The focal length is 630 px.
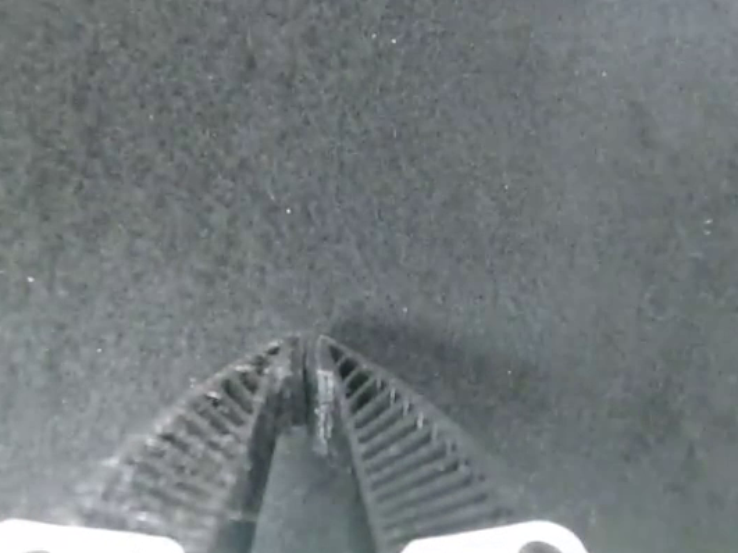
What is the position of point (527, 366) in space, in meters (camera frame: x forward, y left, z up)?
(0.147, -0.036, -0.020)

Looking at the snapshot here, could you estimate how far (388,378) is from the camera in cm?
11.6

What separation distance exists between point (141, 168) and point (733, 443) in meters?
0.146

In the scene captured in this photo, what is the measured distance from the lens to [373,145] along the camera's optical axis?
0.141 m

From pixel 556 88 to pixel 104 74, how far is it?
0.101 m

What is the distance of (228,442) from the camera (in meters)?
0.098

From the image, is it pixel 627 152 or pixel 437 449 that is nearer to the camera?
pixel 437 449

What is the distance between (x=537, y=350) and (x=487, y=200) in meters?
0.036

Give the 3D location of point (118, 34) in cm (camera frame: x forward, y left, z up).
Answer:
(13.5, 5.5, 5.3)

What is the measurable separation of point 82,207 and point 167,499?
7.1cm

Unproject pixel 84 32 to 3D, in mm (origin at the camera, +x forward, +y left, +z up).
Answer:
(134, 62, 53)

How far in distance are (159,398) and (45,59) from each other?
7.7 cm

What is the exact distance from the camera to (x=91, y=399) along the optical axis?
132mm

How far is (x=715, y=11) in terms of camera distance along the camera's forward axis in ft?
0.501

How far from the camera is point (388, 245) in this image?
142 mm

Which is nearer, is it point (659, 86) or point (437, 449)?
point (437, 449)

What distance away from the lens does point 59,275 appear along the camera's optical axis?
0.131 m

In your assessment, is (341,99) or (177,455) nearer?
(177,455)

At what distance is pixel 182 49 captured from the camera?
13.6 cm

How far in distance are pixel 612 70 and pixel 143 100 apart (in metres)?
0.107

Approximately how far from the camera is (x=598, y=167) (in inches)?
5.81
